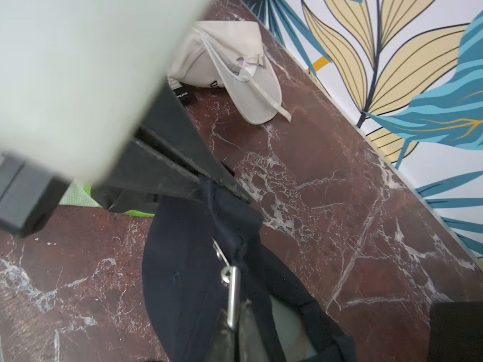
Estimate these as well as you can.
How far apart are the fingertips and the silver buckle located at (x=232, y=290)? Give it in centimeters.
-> 1.5 centimeters
